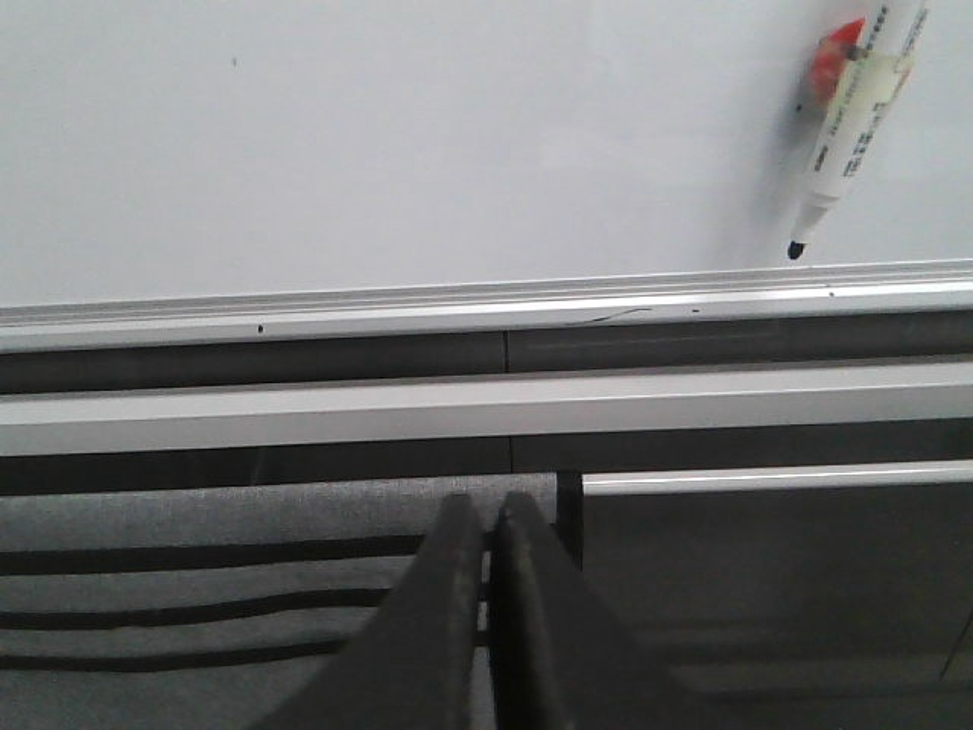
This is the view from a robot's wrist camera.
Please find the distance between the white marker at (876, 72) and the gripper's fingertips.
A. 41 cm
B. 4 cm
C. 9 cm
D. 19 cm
D

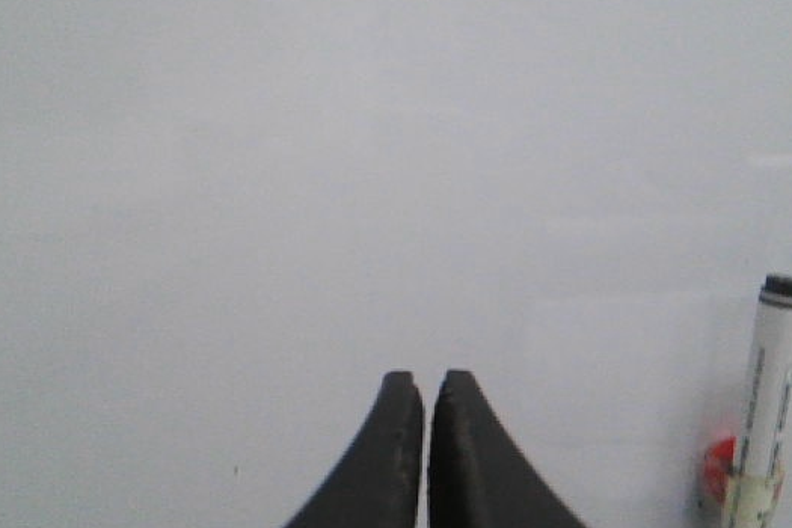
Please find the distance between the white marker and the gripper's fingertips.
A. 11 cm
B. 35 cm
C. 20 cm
C

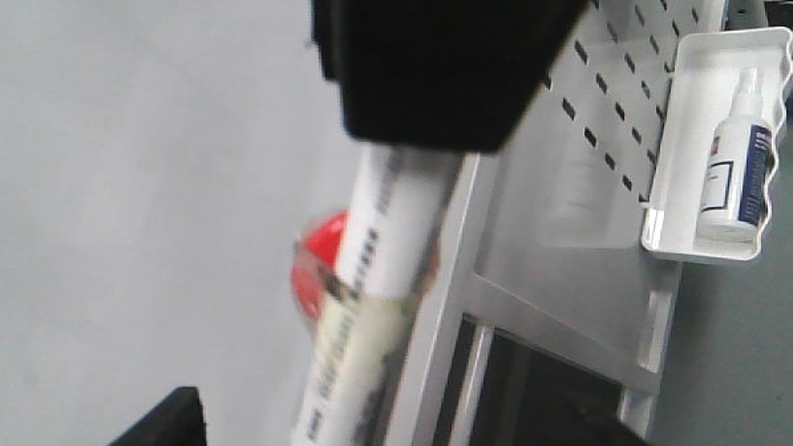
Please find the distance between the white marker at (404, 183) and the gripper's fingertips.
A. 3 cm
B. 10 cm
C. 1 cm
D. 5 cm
D

